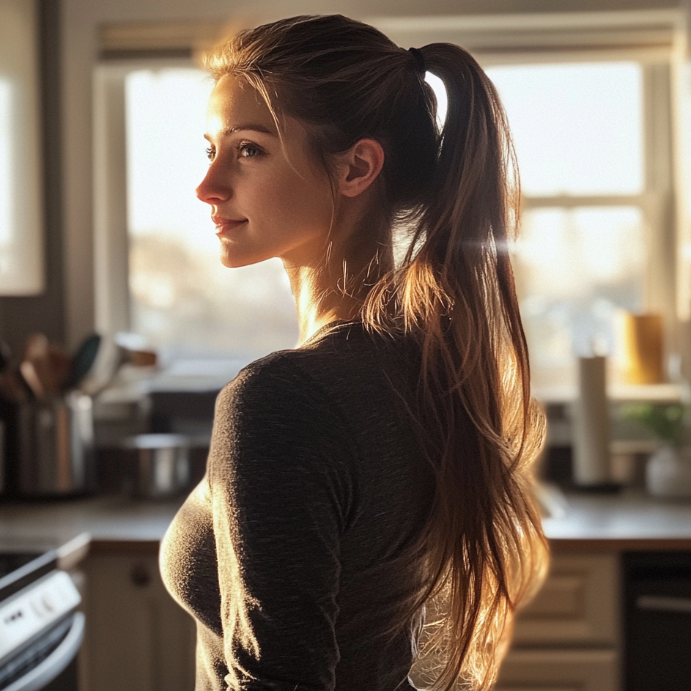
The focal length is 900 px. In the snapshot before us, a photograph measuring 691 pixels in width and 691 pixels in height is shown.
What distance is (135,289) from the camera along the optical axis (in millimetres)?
2690

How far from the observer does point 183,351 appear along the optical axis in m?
2.68

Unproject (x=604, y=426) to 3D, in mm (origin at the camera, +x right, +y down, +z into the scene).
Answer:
(666, 209, 2332)

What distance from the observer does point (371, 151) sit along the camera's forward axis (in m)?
0.77

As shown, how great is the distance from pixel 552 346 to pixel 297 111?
2.02 metres

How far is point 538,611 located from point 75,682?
0.93 meters

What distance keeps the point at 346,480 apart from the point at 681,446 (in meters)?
1.91

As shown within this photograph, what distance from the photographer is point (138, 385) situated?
2.64m

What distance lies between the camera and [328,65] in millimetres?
750

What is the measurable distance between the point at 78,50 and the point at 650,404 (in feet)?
6.04

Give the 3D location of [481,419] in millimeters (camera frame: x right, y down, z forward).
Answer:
(113, 61, 747)

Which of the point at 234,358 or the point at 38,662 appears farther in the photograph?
the point at 234,358

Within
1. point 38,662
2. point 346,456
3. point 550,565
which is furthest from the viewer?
point 550,565

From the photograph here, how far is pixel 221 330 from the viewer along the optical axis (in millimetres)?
2671

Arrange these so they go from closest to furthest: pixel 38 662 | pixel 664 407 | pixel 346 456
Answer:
pixel 346 456, pixel 38 662, pixel 664 407

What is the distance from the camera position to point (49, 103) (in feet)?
8.37

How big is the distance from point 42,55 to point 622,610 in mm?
2072

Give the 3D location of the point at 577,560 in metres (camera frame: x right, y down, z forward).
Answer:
(0.47, 0.44, 1.86)

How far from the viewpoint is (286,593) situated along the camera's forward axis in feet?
2.09

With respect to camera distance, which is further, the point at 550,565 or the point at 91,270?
the point at 91,270

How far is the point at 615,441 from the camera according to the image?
253 cm

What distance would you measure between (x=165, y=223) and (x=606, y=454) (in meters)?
1.42
